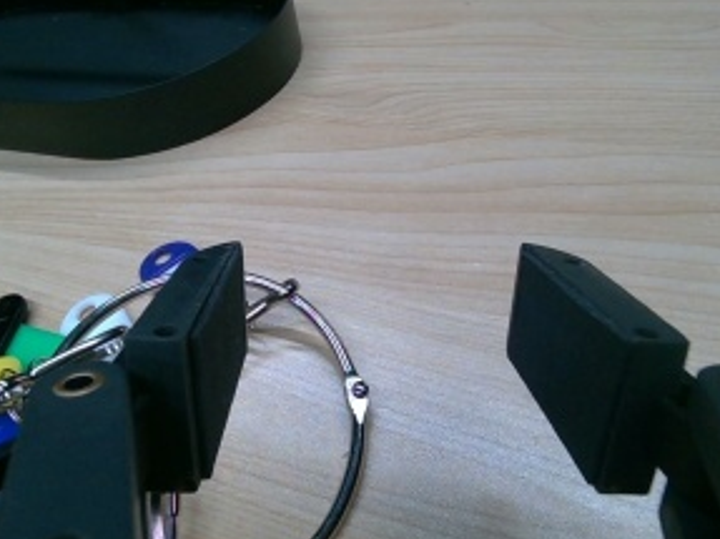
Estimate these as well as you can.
[request] Which is nearer in depth, the spot at (412, 379) or the spot at (357, 6)?
[reply] spot at (412, 379)
[request] Is the spot at (492, 161) more distant from the camera than 100 millimetres?
[reply] Yes.
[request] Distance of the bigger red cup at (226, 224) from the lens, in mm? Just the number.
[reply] Bigger red cup not visible.
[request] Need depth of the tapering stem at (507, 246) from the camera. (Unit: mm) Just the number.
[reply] No tapering stem in view.
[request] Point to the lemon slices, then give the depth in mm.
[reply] Not in frame.
